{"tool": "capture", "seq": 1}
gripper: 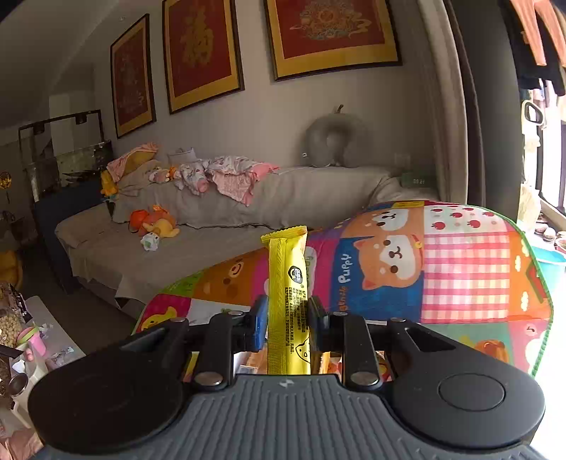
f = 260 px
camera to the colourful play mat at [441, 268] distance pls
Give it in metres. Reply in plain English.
In camera coordinates, the colourful play mat at [441, 268] has a depth of 0.456 m.
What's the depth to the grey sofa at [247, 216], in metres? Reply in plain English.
The camera depth at the grey sofa at [247, 216] is 1.403 m.
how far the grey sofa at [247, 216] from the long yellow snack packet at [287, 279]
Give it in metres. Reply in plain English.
The segment joining the grey sofa at [247, 216] and the long yellow snack packet at [287, 279] has a length of 1.302 m.
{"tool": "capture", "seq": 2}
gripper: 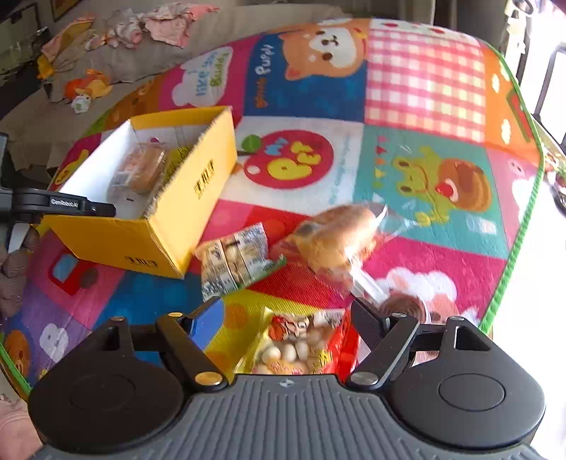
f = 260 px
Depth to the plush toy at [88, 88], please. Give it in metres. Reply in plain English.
Along the camera's viewing axis, the plush toy at [88, 88] is 0.901 m out.
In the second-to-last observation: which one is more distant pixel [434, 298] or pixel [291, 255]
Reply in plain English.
Measured from the camera, the farther of pixel [434, 298] and pixel [291, 255] is pixel [434, 298].
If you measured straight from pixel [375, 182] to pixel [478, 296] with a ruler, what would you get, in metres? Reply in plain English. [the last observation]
distance from pixel [375, 182] to pixel [478, 296] is roughly 0.173 m
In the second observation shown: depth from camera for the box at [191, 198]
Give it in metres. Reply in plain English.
The box at [191, 198] is at a depth of 0.227 m.
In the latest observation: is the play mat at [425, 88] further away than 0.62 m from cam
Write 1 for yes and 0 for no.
0
